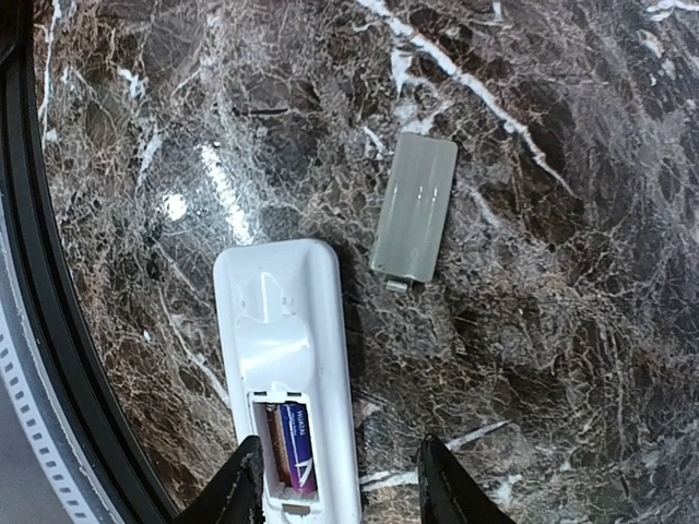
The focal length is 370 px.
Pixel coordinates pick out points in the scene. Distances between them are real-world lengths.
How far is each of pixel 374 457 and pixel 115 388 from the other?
141 millimetres

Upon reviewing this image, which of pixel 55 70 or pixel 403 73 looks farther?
pixel 55 70

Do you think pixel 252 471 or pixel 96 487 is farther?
pixel 96 487

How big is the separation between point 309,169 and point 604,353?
0.480 ft

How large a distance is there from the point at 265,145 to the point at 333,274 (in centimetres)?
6.3

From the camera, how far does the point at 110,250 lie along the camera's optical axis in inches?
6.64

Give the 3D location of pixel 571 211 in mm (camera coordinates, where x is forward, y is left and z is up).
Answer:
(129, -93, 21)

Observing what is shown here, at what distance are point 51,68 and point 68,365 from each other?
0.649ft

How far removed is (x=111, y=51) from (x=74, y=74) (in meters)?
0.034

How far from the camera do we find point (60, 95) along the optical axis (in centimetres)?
17.7

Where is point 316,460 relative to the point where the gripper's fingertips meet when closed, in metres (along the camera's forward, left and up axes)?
(0.037, 0.009, -0.024)

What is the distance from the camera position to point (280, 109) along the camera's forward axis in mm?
149

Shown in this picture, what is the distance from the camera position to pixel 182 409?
0.163 metres

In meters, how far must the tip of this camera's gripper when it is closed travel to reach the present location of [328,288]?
0.058

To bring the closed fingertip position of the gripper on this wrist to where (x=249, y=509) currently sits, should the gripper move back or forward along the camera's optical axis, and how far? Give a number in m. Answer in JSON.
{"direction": "back", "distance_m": 0.018}

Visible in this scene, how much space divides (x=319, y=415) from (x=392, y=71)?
13.9cm

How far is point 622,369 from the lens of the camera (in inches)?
4.93

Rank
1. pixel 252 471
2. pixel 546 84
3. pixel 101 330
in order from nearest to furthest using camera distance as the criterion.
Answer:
pixel 252 471 < pixel 546 84 < pixel 101 330

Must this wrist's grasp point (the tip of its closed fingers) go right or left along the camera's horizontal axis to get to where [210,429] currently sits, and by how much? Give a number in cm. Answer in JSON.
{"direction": "left", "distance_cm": 6.3}

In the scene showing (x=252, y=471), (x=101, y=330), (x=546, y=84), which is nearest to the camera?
(x=252, y=471)

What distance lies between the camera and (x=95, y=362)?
0.174 m

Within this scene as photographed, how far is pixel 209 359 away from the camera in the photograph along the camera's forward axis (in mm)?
159

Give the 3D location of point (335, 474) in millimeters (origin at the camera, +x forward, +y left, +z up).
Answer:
(131, 1, -83)

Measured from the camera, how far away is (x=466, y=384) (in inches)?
5.46

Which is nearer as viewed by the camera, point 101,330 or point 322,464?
point 322,464

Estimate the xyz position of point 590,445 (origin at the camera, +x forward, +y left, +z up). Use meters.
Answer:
(0.128, -0.113, -0.082)

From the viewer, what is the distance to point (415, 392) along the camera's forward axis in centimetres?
14.3
